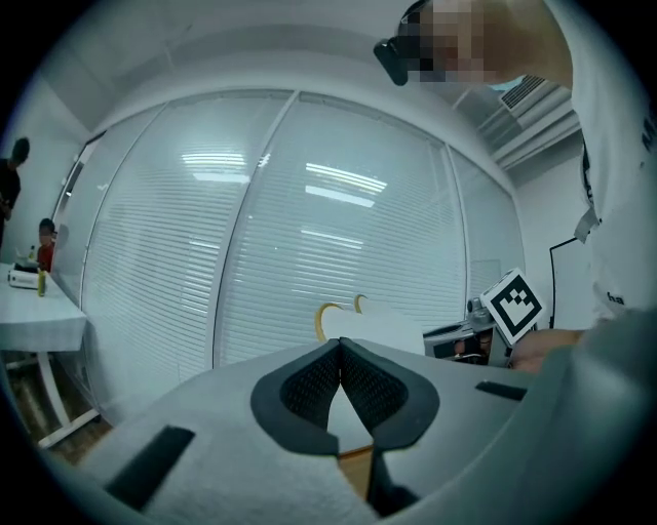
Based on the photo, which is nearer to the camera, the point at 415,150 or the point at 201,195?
the point at 201,195

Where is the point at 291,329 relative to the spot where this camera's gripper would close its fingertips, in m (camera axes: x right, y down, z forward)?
(-0.149, 0.167, 0.372)

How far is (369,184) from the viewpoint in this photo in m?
0.633

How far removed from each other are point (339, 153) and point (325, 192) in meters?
0.241

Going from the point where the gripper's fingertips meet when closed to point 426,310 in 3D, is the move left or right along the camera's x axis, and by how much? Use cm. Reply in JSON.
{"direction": "right", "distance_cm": 39.1}

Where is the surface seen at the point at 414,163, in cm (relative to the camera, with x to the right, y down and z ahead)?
(45.4, -56.3, 72.7)

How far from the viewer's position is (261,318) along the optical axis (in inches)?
18.40

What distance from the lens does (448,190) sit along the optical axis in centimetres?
75.3

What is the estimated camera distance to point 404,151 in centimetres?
73.3

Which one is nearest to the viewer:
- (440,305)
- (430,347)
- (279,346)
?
(430,347)

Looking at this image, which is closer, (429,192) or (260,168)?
(260,168)

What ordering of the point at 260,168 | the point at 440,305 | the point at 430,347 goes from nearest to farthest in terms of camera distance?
the point at 430,347 < the point at 260,168 < the point at 440,305

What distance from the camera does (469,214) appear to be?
2.480 feet

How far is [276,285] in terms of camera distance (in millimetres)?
494

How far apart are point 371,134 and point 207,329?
3.806 ft

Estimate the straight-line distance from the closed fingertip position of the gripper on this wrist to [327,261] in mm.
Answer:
437

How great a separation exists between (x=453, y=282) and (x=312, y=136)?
98.1 centimetres

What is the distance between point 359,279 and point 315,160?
53.6 centimetres

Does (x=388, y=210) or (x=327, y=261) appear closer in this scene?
(x=327, y=261)

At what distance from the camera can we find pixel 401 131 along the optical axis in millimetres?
772

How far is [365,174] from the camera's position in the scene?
0.639 m

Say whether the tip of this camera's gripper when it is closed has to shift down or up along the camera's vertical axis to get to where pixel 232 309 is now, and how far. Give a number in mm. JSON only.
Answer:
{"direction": "down", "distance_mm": 99}

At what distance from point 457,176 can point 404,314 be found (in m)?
0.977

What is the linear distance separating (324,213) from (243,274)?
0.360 meters

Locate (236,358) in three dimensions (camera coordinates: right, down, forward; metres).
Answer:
(-0.327, 0.323, 0.427)

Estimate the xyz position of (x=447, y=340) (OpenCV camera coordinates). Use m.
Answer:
(0.155, 0.106, 0.171)

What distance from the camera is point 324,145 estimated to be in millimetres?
624
